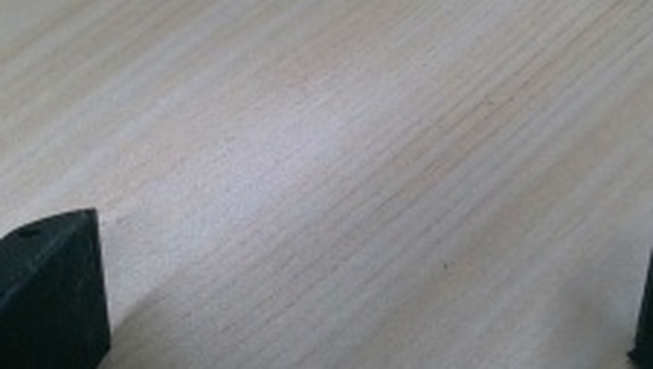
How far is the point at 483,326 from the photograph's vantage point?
0.340ft

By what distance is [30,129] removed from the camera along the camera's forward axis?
12.2 centimetres

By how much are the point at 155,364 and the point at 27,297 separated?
35mm

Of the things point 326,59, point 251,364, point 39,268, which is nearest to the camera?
point 39,268

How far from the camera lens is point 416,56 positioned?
0.132 meters

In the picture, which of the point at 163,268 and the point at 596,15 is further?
the point at 596,15

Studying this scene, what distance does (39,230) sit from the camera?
0.080m

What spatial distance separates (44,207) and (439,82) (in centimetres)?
7.9

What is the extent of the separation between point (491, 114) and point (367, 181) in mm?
29

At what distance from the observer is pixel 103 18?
137 mm

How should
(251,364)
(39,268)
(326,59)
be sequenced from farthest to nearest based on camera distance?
(326,59) > (251,364) > (39,268)

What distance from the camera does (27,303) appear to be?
69 mm

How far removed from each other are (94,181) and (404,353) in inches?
2.53

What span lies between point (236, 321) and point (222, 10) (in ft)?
0.229

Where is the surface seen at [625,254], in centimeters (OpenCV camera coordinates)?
(5.2, 1.2, 11.0)

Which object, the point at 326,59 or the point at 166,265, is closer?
the point at 166,265

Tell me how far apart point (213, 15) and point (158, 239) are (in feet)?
0.175

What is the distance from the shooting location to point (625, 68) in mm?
131

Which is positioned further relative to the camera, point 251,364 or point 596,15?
point 596,15

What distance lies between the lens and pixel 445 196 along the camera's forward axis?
11.6 cm

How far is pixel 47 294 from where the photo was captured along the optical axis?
2.90 inches

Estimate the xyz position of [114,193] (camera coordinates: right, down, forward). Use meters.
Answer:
(-0.039, 0.002, 0.115)

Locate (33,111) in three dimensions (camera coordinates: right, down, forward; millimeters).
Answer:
(-58, -14, 124)
